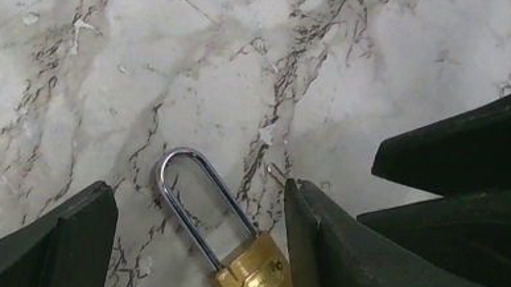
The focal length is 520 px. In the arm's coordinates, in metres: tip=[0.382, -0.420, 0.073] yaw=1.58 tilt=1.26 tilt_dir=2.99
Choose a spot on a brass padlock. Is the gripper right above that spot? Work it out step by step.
Brass padlock: pixel (252, 282)
Going straight down, the gripper lands at: (141, 221)
Error right in the picture ≈ 0.042 m
Error up in the picture ≈ -0.022 m
Picture right, in the arm's axes = (cos(yaw), sin(yaw)) = (cos(1.58), sin(1.58)) = (-0.009, 1.000)
Picture up, in the arm's axes = (-sin(yaw), cos(yaw)) = (-1.000, -0.009)
Move = error right × picture right + error up × picture up = 0.042 × (-0.009, 1.000) + (-0.022) × (-1.000, -0.009) = (0.022, 0.042) m
Target = tip + move = (0.382, -0.420) + (0.022, 0.042) = (0.404, -0.378) m
Length of the move = √(0.022² + 0.042²) = 0.047 m
Lined up (within 0.02 m)? 0.047 ≥ 0.02, so no
